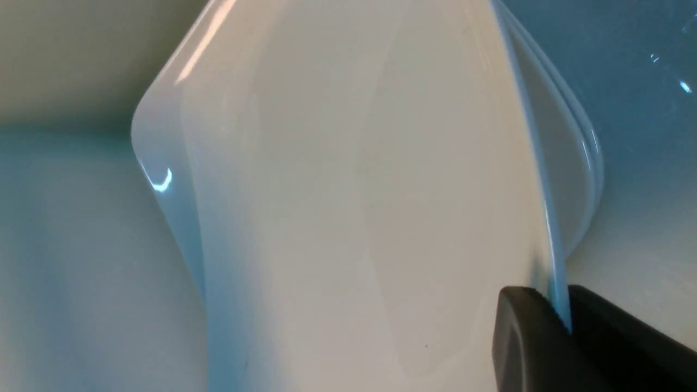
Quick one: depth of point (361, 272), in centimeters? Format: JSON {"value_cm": 23.5}
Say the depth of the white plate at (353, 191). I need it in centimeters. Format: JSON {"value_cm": 23.6}
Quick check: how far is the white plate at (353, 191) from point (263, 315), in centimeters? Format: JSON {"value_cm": 8.8}
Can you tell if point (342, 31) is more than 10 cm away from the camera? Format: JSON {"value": true}
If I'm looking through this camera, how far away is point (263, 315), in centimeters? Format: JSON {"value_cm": 26.6}
